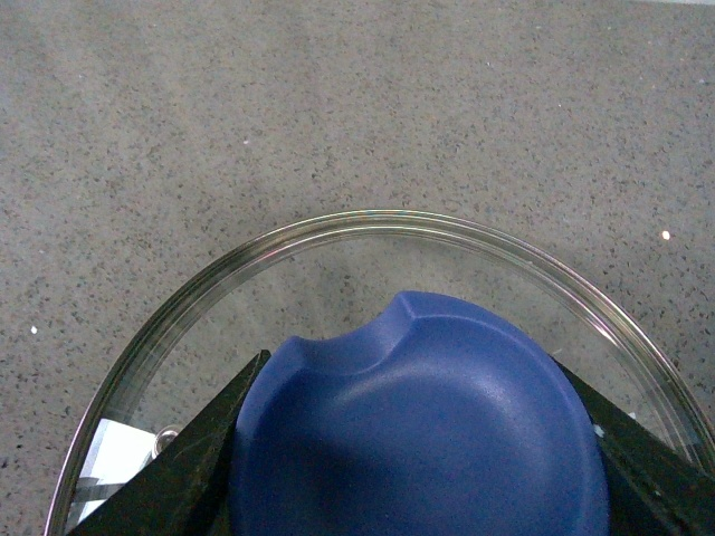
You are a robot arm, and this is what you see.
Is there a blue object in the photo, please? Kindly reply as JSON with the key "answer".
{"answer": "yes"}
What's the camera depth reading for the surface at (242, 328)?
19.2cm
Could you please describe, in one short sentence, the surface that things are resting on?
Things are resting on a grey, speckled surface.
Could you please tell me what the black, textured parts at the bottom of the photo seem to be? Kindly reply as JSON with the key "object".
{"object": "gripper fingers"}
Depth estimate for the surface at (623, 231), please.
21.4cm
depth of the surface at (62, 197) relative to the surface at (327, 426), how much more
16.5cm
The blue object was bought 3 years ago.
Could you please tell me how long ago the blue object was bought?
3 years ago
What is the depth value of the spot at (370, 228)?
15.2cm
